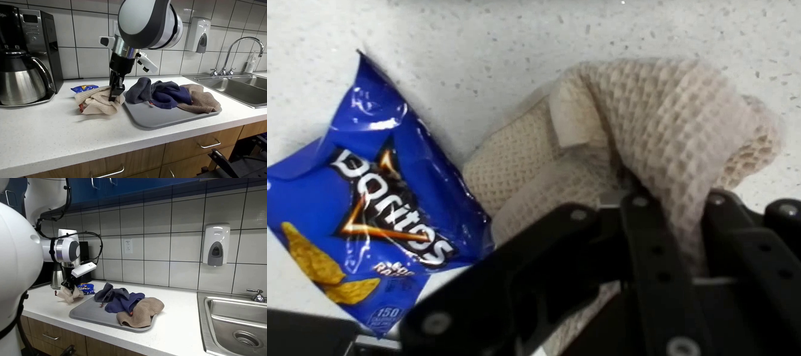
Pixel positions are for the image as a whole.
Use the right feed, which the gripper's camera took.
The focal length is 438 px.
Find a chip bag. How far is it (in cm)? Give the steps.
Location: (377, 189)
Endpoints: (296, 263), (437, 147)
Span in the image = sqrt((437 - 296)^2 + (263 - 147)^2) = 183 px
Real span: about 10.6 cm
Distance = focal length * real span / span in the image = 438 * 10.6 / 183 = 25.4 cm
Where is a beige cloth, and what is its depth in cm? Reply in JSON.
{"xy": [666, 116], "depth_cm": 13.9}
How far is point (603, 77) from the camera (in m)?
0.155
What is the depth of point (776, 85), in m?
0.210
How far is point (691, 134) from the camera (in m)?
0.135
